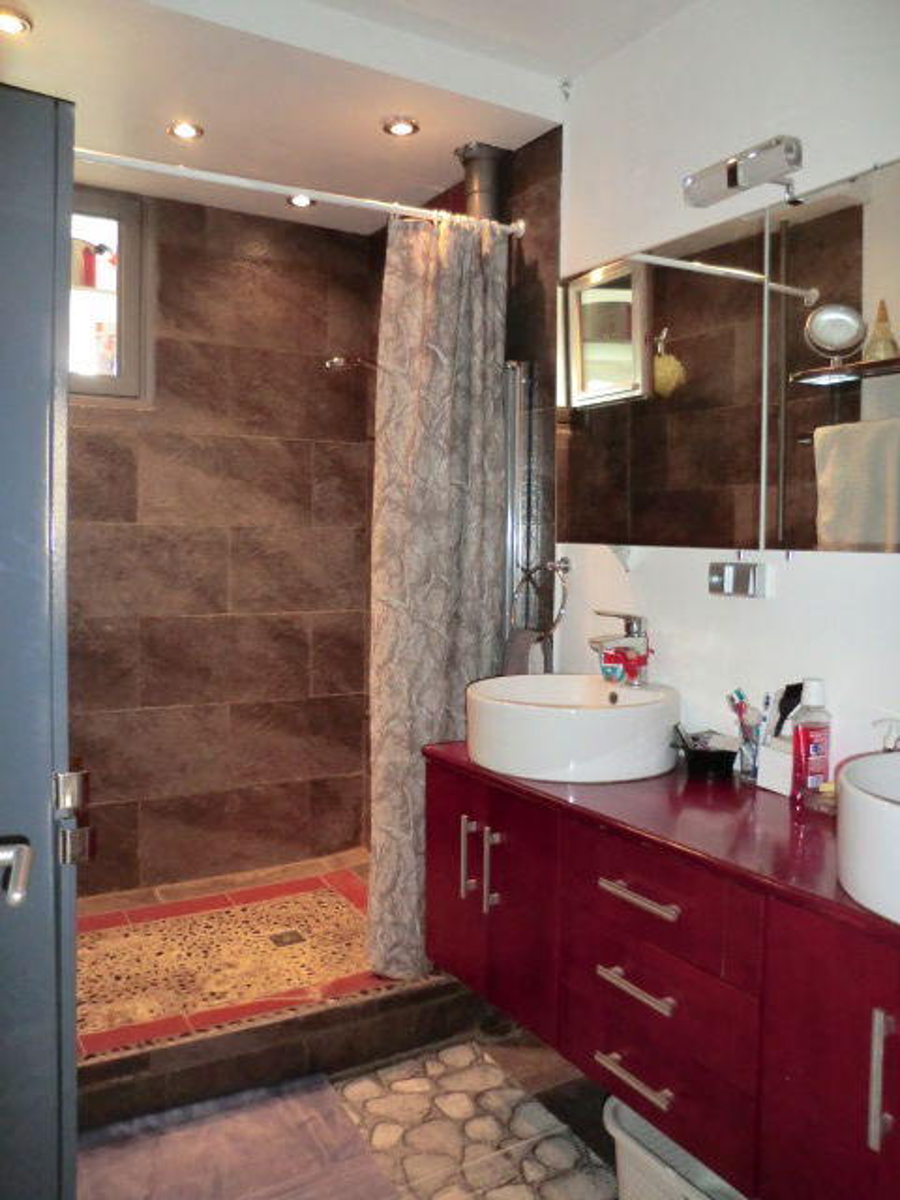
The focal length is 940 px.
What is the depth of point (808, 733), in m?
1.602
